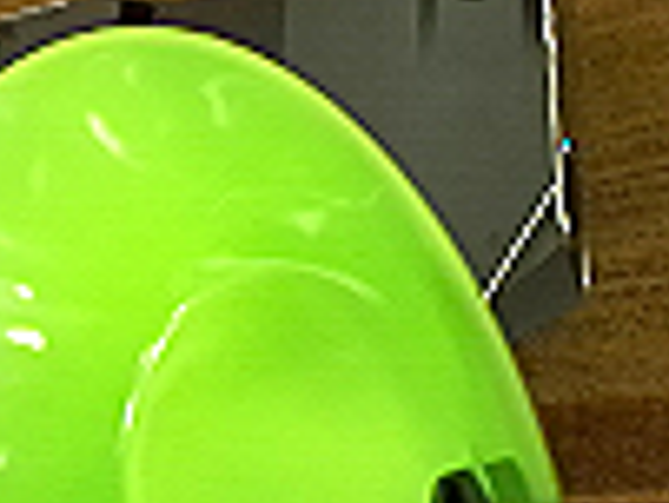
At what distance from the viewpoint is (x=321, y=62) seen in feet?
1.665

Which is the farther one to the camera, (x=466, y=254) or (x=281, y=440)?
(x=466, y=254)

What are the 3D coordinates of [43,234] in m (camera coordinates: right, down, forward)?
(-0.085, -0.005, 0.184)

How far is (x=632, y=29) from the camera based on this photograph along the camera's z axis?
1.768 ft

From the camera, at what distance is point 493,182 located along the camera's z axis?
44.2 centimetres

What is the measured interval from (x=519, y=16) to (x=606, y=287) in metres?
0.267

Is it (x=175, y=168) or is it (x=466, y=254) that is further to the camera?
(x=466, y=254)

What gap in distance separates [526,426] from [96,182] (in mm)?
135

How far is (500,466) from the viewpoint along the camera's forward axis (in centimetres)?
12.1

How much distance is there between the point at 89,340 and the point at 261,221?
0.223 feet

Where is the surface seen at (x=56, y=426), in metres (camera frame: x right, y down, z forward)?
(-0.083, 0.053, 0.189)

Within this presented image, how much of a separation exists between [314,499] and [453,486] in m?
0.060

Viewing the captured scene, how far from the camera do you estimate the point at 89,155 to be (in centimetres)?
17.5

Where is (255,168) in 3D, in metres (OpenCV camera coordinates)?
(-0.021, -0.022, 0.161)

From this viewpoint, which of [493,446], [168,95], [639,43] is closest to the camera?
[493,446]

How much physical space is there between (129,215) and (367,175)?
0.281ft

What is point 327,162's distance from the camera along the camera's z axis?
14.0 centimetres

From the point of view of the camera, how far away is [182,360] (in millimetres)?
193

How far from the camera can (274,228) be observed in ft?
0.569

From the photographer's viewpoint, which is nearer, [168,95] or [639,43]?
[168,95]

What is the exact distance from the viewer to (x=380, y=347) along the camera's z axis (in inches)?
6.19

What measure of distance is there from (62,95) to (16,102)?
1.2 cm

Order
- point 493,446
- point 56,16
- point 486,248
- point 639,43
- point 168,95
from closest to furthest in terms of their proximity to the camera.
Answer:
1. point 493,446
2. point 168,95
3. point 486,248
4. point 639,43
5. point 56,16
